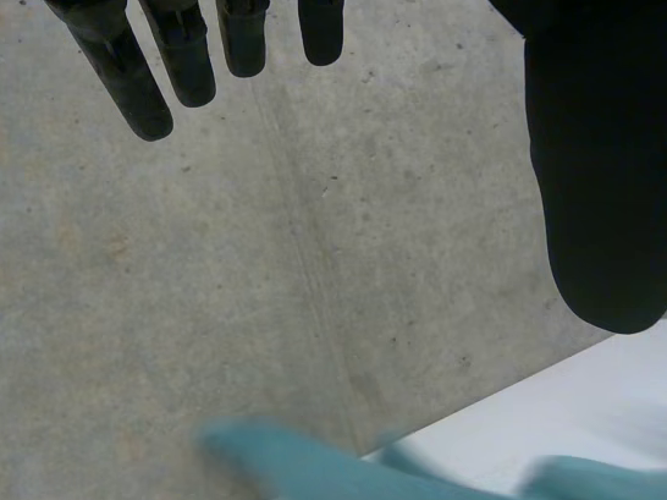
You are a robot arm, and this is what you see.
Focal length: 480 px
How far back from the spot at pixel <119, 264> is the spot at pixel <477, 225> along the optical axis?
Estimated 7.4 inches.
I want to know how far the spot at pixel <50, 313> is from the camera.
24.1 inches.
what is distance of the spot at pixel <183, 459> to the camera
26.0 inches, roughly.
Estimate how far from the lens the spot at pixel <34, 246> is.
24.0 inches.
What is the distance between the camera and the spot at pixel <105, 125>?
Estimated at 25.2 inches.
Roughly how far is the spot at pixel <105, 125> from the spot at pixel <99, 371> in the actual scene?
approx 12.8 inches
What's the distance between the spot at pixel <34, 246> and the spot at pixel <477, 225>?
Looks like 26.3 inches.
